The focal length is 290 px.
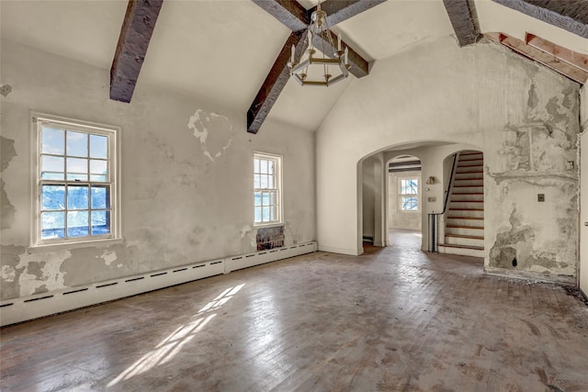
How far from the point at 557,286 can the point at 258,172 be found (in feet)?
18.1

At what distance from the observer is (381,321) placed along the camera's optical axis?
324 cm

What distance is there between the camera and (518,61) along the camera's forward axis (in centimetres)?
486

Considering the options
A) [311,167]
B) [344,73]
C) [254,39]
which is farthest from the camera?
[311,167]

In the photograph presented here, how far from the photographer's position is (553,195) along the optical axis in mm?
4691

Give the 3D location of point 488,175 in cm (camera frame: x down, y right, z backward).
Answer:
(-36, 350, -522)

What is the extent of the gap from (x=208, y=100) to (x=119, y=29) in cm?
169

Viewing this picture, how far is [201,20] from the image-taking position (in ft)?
13.3

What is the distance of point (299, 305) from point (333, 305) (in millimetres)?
441

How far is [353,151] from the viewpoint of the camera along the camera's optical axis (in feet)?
22.4

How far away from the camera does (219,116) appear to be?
17.5 ft

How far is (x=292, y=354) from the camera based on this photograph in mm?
2574

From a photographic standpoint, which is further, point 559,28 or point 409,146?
point 409,146

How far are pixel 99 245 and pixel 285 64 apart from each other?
3.96m

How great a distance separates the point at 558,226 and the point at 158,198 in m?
6.38

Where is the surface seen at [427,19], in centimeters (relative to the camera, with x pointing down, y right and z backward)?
(-297, 225, -488)

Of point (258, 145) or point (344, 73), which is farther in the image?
point (258, 145)

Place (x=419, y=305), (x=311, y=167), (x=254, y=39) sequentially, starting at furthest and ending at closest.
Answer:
(x=311, y=167)
(x=254, y=39)
(x=419, y=305)

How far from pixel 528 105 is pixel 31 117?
7183 mm

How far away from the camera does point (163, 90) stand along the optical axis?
4.57m

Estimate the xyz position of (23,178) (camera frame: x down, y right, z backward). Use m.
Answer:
(-0.20, -3.13, -3.35)

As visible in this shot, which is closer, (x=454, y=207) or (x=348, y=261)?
(x=348, y=261)

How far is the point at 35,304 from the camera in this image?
11.2 ft
